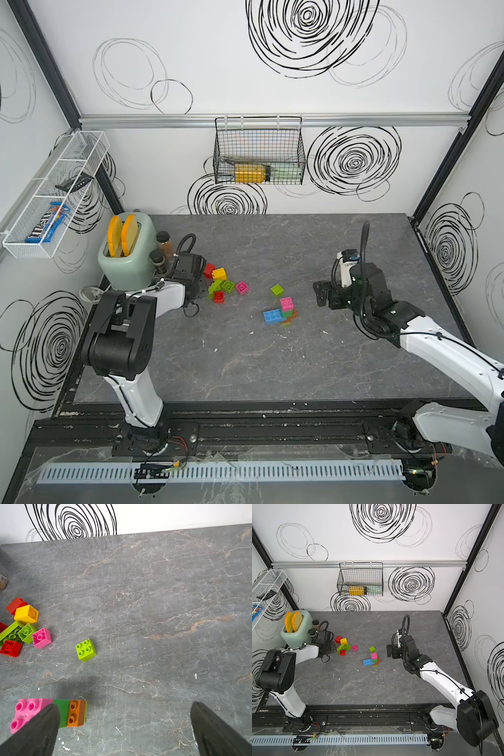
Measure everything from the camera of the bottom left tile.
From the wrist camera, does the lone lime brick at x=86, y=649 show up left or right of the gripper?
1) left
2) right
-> 1
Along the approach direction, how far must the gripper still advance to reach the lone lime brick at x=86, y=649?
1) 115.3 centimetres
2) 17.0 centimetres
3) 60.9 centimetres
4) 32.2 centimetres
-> 2
